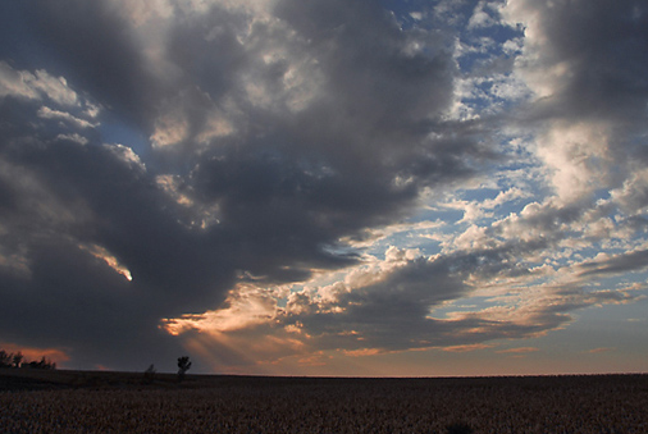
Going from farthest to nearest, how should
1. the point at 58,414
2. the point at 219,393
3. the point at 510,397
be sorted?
the point at 219,393, the point at 510,397, the point at 58,414

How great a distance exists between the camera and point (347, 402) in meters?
54.9

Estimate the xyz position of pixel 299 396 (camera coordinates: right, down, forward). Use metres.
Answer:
(-3.16, 23.79, 64.59)

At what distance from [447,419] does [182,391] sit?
5112 centimetres

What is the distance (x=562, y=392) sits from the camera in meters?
60.1

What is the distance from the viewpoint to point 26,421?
40224 millimetres

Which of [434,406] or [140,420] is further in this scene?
[434,406]

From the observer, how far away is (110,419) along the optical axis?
4197cm

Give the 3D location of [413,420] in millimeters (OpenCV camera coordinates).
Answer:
(7549, 17100, 40617)

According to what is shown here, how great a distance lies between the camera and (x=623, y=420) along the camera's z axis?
120 ft

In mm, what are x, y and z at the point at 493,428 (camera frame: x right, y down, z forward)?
(12473, 15475, 35210)

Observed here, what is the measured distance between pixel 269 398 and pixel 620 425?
38678 millimetres

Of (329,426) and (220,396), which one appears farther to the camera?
(220,396)

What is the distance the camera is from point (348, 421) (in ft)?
133

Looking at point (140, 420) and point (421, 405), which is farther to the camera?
point (421, 405)

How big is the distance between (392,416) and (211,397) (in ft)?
95.5

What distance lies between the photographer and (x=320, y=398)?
60.0m

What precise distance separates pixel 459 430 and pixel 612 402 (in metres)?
29.9

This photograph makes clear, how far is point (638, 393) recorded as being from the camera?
54418mm

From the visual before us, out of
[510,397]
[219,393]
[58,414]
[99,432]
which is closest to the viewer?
[99,432]

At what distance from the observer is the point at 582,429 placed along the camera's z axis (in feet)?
111

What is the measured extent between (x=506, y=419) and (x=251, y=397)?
34283mm

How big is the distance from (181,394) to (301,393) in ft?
54.2
